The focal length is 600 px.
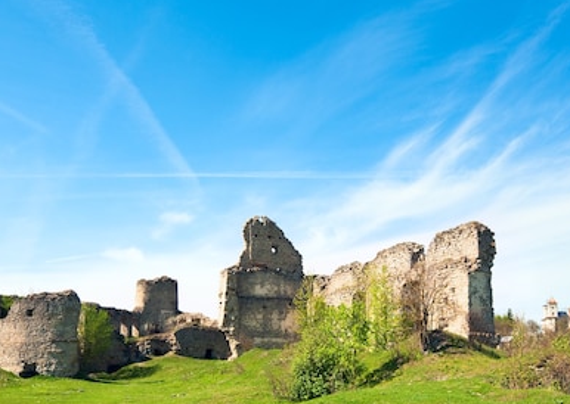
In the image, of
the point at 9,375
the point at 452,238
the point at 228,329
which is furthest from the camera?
the point at 228,329

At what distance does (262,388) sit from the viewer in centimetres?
2637

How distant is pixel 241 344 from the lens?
4833 centimetres

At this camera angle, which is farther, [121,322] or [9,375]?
[121,322]

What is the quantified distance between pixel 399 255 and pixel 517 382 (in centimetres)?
1754

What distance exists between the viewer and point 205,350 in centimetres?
5121

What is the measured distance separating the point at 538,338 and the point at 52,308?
31.4m

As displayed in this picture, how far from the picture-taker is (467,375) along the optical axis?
68.3 feet

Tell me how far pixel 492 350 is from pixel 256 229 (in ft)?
95.5

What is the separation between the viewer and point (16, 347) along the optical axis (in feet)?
134

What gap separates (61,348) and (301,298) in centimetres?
1708

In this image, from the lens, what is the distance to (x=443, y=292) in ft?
97.3

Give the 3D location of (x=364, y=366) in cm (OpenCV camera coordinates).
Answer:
(345, 721, 2557)

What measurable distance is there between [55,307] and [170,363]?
355 inches

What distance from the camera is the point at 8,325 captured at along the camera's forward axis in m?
41.4

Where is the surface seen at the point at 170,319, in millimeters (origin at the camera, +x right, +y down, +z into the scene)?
(-11551, 12024, 60939)

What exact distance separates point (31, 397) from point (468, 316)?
21834 millimetres

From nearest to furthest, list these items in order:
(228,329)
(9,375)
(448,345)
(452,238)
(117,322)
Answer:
(448,345) < (452,238) < (9,375) < (228,329) < (117,322)

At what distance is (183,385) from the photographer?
1346 inches

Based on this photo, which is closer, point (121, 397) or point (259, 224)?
point (121, 397)

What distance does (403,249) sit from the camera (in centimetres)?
3501

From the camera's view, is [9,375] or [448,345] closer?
[448,345]

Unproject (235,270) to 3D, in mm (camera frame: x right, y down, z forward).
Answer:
(-4040, 5763, 49559)
